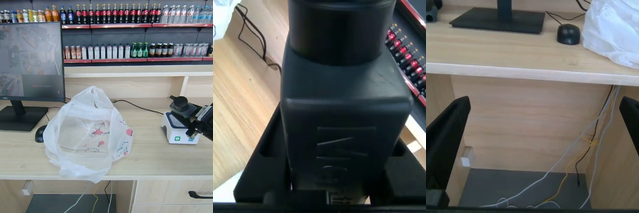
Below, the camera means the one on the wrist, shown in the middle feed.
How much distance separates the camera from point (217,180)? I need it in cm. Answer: 18.2 centimetres or so.
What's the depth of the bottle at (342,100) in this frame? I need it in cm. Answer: It's roughly 5.3 centimetres from the lens.
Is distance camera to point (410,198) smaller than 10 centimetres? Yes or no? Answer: yes
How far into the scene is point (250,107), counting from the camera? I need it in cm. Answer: Somewhere near 29.8 centimetres.
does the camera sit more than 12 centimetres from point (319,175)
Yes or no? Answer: no
